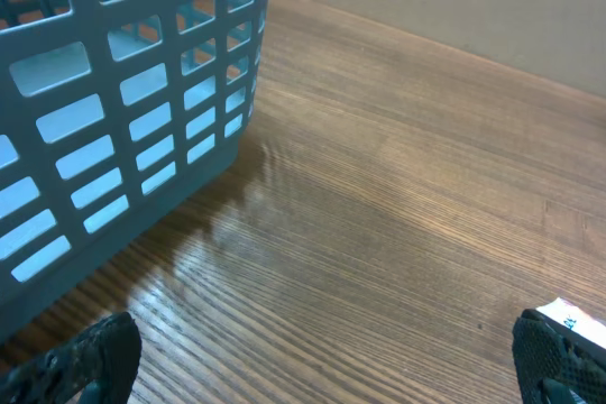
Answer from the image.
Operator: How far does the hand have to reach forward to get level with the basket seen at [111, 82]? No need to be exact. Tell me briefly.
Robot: 88 mm ahead.
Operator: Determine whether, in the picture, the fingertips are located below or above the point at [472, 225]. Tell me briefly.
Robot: The fingertips appear below the point at [472, 225] in the picture.
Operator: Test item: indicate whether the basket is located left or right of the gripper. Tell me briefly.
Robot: The answer is left.
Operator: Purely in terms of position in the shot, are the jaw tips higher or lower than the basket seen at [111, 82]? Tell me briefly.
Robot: In the shot, the jaw tips appear lower than the basket seen at [111, 82].
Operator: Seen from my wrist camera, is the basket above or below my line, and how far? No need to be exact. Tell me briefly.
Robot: Estimate: 51 mm up.
